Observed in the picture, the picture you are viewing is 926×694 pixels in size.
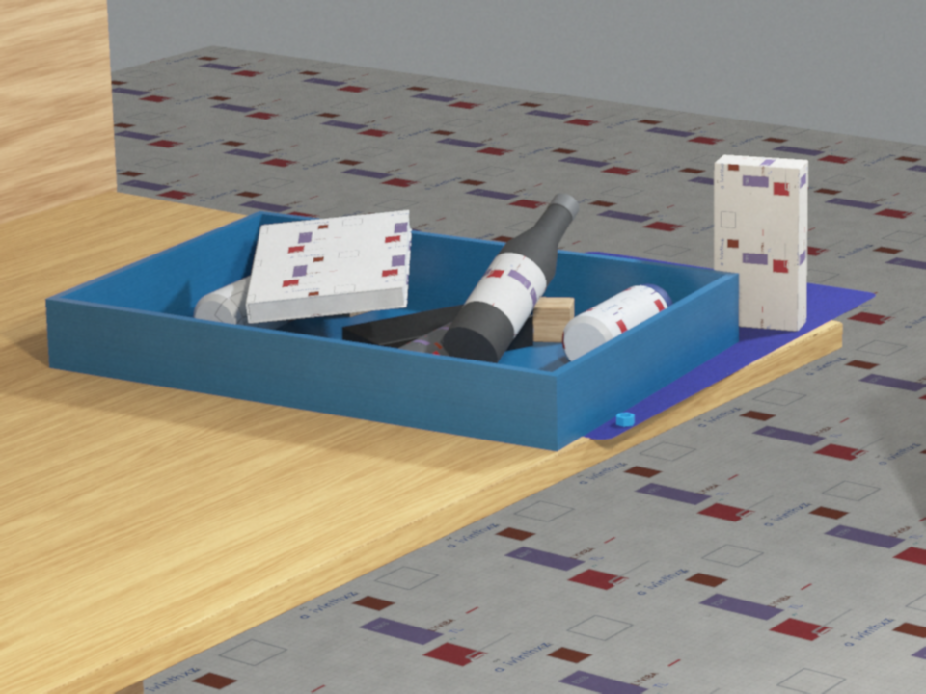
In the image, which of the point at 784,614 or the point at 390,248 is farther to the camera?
the point at 784,614

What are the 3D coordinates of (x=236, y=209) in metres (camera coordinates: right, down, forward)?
(-0.544, -0.331, 7.700)

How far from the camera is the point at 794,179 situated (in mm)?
3348

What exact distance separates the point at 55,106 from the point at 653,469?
6.972 ft

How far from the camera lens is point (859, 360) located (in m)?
6.435

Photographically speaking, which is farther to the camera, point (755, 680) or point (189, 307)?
point (755, 680)

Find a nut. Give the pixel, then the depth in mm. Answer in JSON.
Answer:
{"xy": [625, 419], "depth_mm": 3100}

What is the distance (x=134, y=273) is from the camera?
3417 mm

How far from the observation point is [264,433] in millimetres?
3105

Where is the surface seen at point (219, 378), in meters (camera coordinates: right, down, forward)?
(-0.245, 0.031, 3.214)

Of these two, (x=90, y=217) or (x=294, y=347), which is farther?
(x=90, y=217)

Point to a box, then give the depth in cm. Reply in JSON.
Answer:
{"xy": [764, 237], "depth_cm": 337.8}

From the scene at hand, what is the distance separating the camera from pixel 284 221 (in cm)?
360.6

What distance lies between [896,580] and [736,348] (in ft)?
6.589

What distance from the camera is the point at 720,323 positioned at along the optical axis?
3316mm

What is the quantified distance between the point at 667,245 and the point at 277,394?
418.4 cm

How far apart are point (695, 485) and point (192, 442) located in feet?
8.998

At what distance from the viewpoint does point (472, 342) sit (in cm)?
317.1

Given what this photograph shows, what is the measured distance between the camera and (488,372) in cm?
304.9
